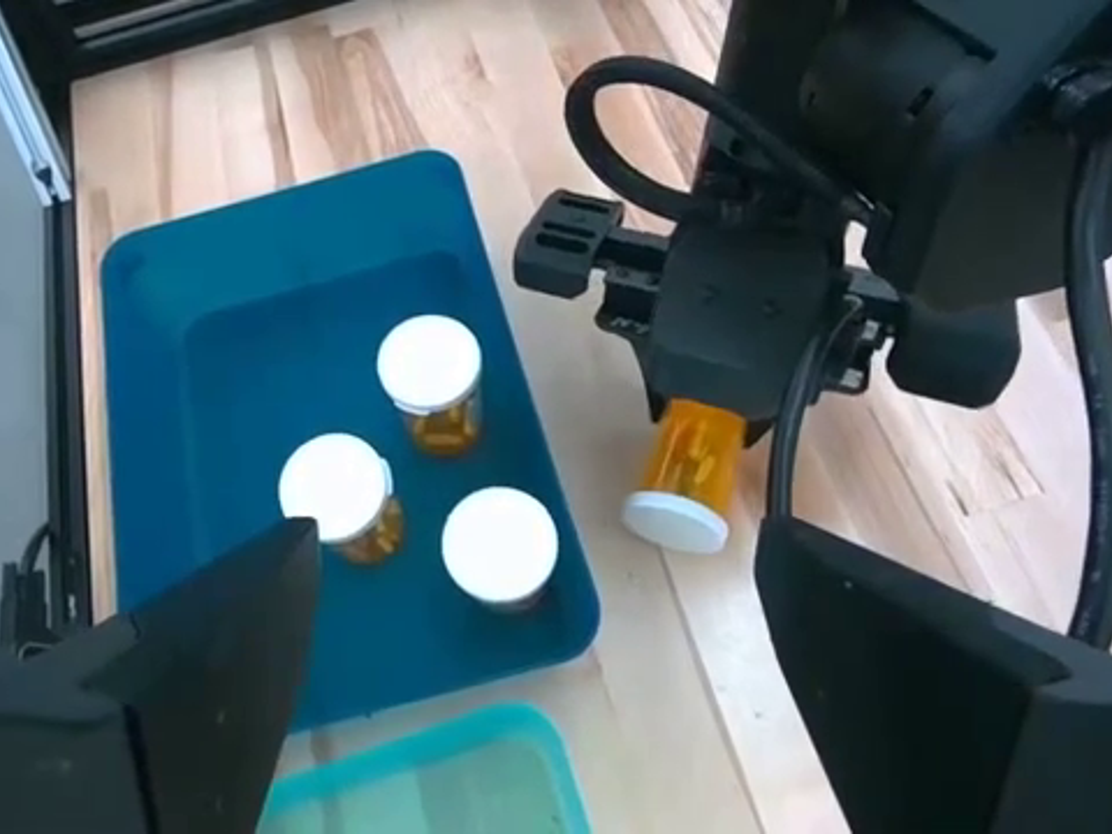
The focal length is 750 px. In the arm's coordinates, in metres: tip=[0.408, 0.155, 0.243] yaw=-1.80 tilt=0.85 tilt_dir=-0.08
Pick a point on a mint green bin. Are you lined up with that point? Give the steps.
Mint green bin: at (471, 777)
Where the gripper would land if it went straight down: (584, 719)
Error right in the image ≈ -0.050 m
Error up in the image ≈ -0.023 m
Image right, in the arm's axes = (cos(yaw), sin(yaw)) = (cos(-1.80), sin(-1.80)) = (-0.227, -0.974)
Image up, in the arm's axes = (-sin(yaw), cos(yaw)) = (0.974, -0.227)
Move = error right × image right + error up × image up = -0.050 × (-0.227, -0.974) + (-0.023) × (0.974, -0.227) = (-0.011, 0.054) m
New position = tip + move = (0.408, 0.155) + (-0.011, 0.054) = (0.397, 0.209) m
Distance to move = √((-0.011)² + 0.054²) = 0.055 m
Lined up (within 0.02 m)? 0.055 ≥ 0.02, so no
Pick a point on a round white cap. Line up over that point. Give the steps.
Round white cap: at (496, 529)
Where the gripper would land if it went straight down: (584, 719)
Error right in the image ≈ -0.027 m
Error up in the image ≈ 0.063 m
Image right, in the arm's axes = (cos(yaw), sin(yaw)) = (cos(-1.80), sin(-1.80)) = (-0.227, -0.974)
Image up, in the arm's axes = (-sin(yaw), cos(yaw)) = (0.974, -0.227)
Move = error right × image right + error up × image up = -0.027 × (-0.227, -0.974) + 0.063 × (0.974, -0.227) = (0.067, 0.012) m
New position = tip + move = (0.408, 0.155) + (0.067, 0.012) = (0.475, 0.167) m
Distance to move = √(0.067² + 0.012²) = 0.068 m
Lined up before moving (within 0.02 m)? 0.068 ≥ 0.02, so no
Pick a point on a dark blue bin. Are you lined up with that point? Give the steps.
Dark blue bin: at (260, 290)
Where the gripper would land if it went straight down: (584, 719)
Error right in the image ≈ -0.168 m
Error up in the image ≈ 0.232 m
Image right, in the arm's axes = (cos(yaw), sin(yaw)) = (cos(-1.80), sin(-1.80)) = (-0.227, -0.974)
Image up, in the arm's axes = (-sin(yaw), cos(yaw)) = (0.974, -0.227)
Move = error right × image right + error up × image up = -0.168 × (-0.227, -0.974) + 0.232 × (0.974, -0.227) = (0.264, 0.111) m
New position = tip + move = (0.408, 0.155) + (0.264, 0.111) = (0.672, 0.266) m
Distance to move = √(0.264² + 0.111²) = 0.286 m
Lined up (within 0.02 m)? 0.286 ≥ 0.02, so no
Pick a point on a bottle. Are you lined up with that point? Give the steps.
Bottle: at (337, 473)
Where the gripper would land if it went straight down: (584, 719)
Error right in the image ≈ -0.092 m
Error up in the image ≈ 0.088 m
Image right, in the arm's axes = (cos(yaw), sin(yaw)) = (cos(-1.80), sin(-1.80)) = (-0.227, -0.974)
Image up, in the arm's axes = (-sin(yaw), cos(yaw)) = (0.974, -0.227)
Move = error right × image right + error up × image up = -0.092 × (-0.227, -0.974) + 0.088 × (0.974, -0.227) = (0.107, 0.070) m
New position = tip + move = (0.408, 0.155) + (0.107, 0.070) = (0.515, 0.225) m
Distance to move = √(0.107² + 0.070²) = 0.128 m
Lined up (within 0.02 m)? 0.128 ≥ 0.02, so no
